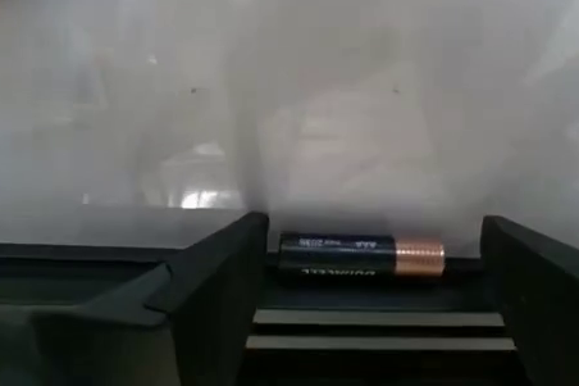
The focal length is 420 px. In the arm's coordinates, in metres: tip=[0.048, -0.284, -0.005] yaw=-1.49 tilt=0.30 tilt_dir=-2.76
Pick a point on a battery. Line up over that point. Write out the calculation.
Battery: at (314, 253)
Where the gripper would land: (355, 209)
Offset right in the picture ~ -0.012 m
Offset up in the picture ~ -0.006 m
Picture right, in the arm's axes = (cos(yaw), sin(yaw)) = (cos(-1.49), sin(-1.49)) = (0.081, -0.997)
Picture up, in the arm's axes = (-sin(yaw), cos(yaw)) = (0.997, 0.081)
Move = offset right * picture right + offset up * picture up = -0.012 * (0.081, -0.997) + (-0.006) * (0.997, 0.081) = (-0.007, 0.011) m
New position = tip + move = (0.048, -0.284) + (-0.007, 0.011) = (0.041, -0.273) m
Distance to move = sqrt((-0.007)**2 + 0.011**2) = 0.013 m
Already lined up (within 0.02 m)? 0.013 < 0.02, so yes
